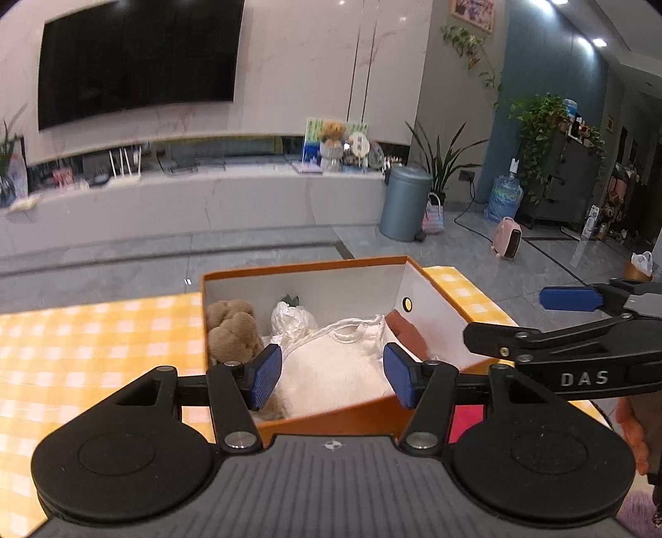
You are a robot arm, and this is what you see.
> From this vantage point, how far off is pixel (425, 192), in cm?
159.3 cm.
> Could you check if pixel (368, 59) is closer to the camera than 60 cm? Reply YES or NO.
NO.
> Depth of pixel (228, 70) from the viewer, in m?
1.263 m.
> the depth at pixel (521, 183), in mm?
2239 mm.
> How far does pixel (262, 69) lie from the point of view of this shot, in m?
1.388 m.
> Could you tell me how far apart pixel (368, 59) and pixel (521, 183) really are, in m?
1.684 m.
